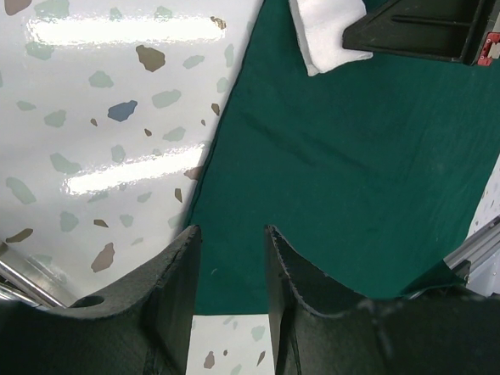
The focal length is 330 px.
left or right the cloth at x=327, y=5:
right
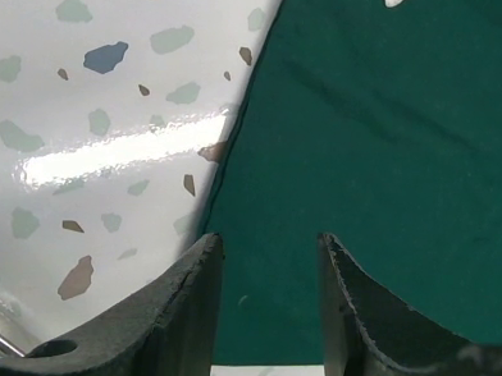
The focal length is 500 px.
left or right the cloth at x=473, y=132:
right
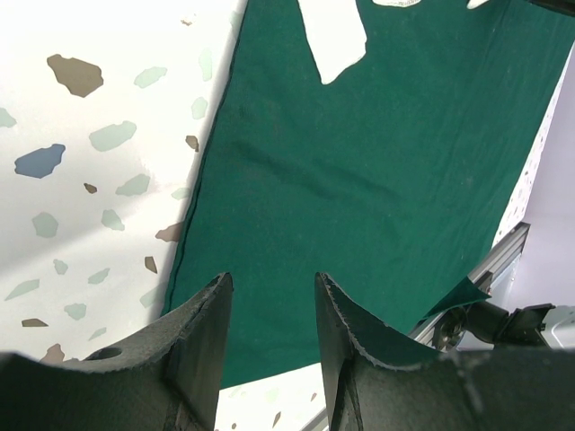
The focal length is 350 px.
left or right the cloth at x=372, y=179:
right
